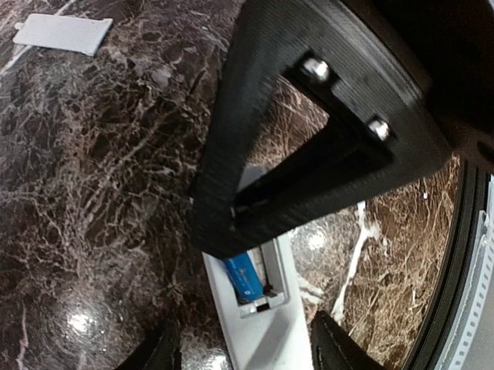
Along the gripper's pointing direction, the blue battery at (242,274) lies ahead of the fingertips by 14 mm.
